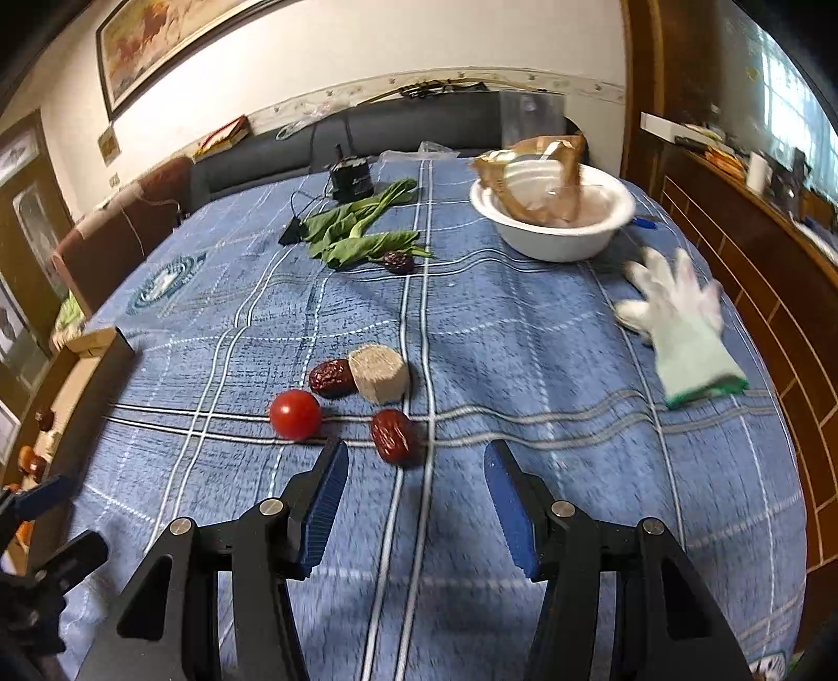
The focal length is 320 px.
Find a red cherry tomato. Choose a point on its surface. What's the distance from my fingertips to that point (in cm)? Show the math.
Where the fingertips would meet: pixel (416, 450), depth ≈ 12.9 cm
Red cherry tomato: pixel (295, 414), depth ≈ 15.9 cm
Ahead = object depth - fingertip depth = 15.9 - 12.9 = 3.0 cm
Right of the fingertips ≈ -6.3 cm
Down from the fingertips ≈ -0.9 cm
Straight-line distance = sqrt(ahead^2 + right^2 + down^2) = sqrt(3.0^2 + (-6.3)^2 + (-0.9)^2) = 7.0 cm
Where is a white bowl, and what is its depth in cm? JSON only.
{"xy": [555, 246], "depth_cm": 22.1}
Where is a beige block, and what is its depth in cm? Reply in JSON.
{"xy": [378, 373], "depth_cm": 17.1}
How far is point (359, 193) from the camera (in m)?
0.399
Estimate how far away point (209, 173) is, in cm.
115.6
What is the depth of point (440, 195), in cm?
37.4
